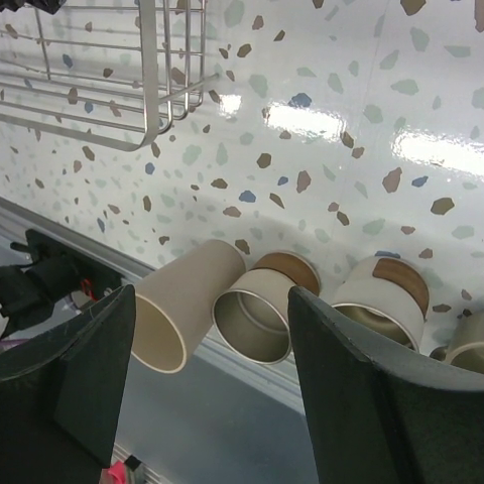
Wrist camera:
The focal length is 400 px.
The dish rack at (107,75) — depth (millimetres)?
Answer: 406 mm
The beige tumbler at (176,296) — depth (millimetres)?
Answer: 332 mm
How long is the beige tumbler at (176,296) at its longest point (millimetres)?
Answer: 139 mm
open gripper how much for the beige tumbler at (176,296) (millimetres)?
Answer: 72 mm
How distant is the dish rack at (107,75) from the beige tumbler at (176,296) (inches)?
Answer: 9.6 in
